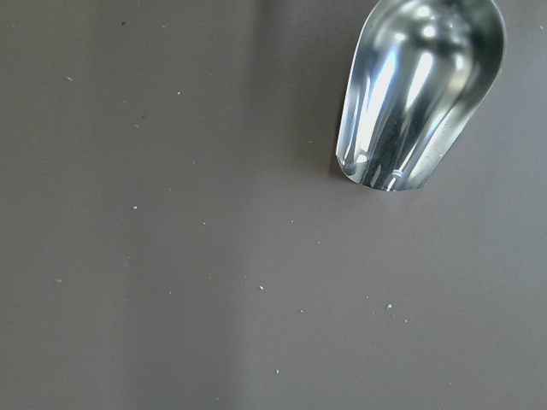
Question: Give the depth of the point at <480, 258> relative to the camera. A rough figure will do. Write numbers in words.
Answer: Thirty-one centimetres

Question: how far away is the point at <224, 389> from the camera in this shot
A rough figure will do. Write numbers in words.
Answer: Thirty-two centimetres

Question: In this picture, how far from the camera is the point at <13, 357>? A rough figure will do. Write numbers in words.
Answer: Thirty-two centimetres

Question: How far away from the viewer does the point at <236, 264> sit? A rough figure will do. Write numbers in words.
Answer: Thirty-one centimetres

